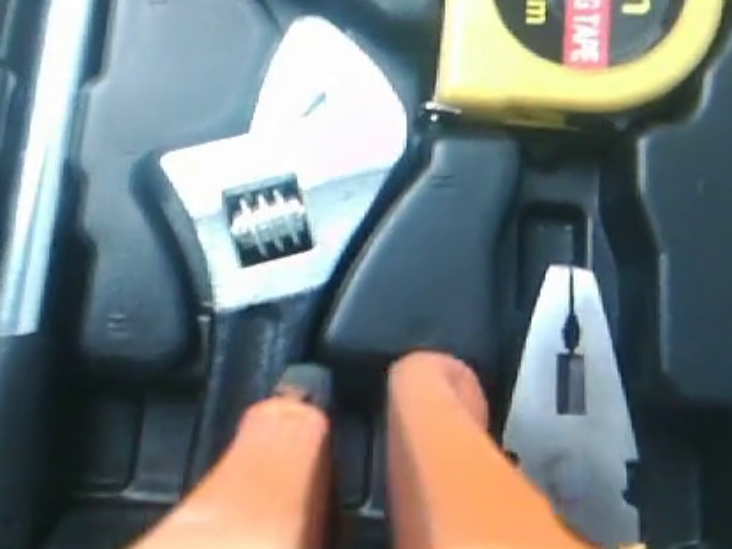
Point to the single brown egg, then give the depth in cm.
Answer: I can't see the single brown egg here.
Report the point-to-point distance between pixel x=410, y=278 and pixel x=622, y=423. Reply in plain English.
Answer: Pixel x=622, y=423 lies at a distance from pixel x=410, y=278 of about 4.7 cm.
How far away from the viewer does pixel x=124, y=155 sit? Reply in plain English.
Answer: The depth of pixel x=124, y=155 is 16.9 cm.
